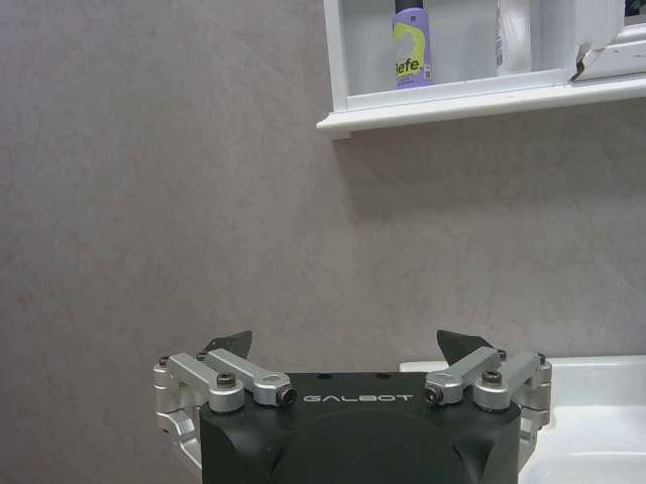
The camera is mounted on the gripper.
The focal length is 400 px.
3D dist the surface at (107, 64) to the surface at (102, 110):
7.4 centimeters
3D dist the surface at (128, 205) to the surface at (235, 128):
23.4 centimeters
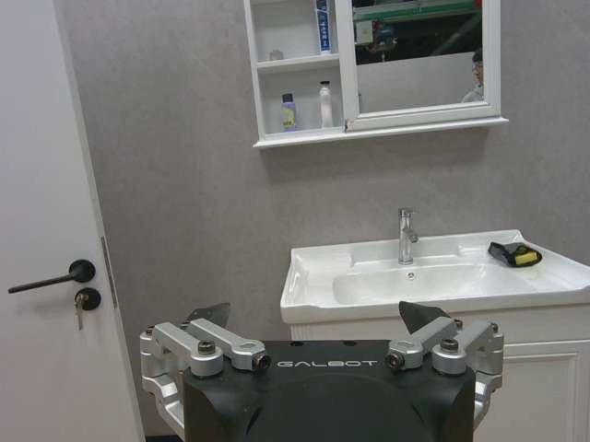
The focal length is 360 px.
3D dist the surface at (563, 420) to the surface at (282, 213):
17.2 centimeters
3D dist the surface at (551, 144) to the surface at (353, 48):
12.3 centimeters
